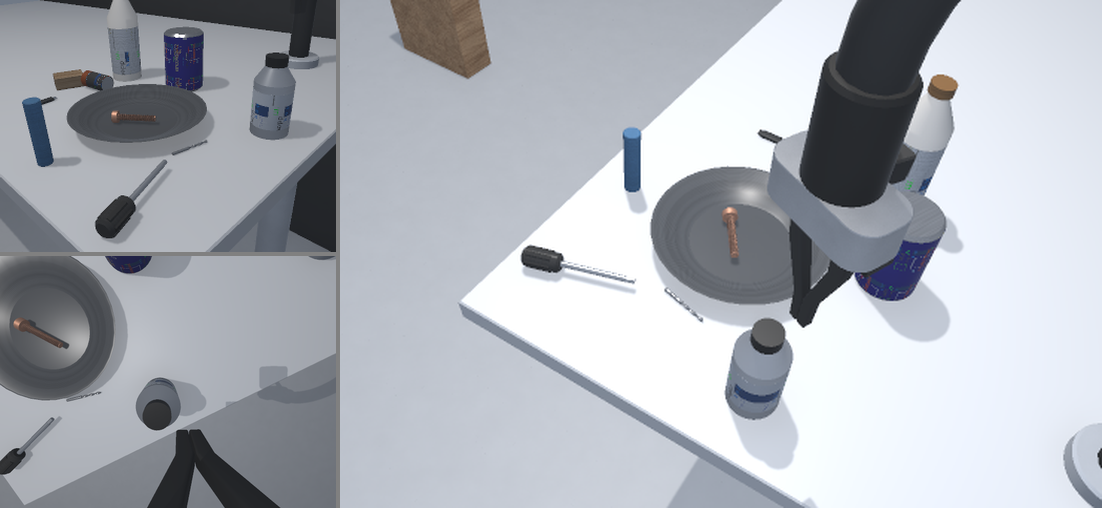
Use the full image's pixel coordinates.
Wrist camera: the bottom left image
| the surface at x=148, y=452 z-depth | 111.3 cm |
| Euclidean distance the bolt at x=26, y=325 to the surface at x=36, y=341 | 2.5 cm |
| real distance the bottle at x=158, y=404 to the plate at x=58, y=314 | 22.3 cm |
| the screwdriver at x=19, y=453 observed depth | 28.0 cm |
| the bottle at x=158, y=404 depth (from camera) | 17.2 cm |
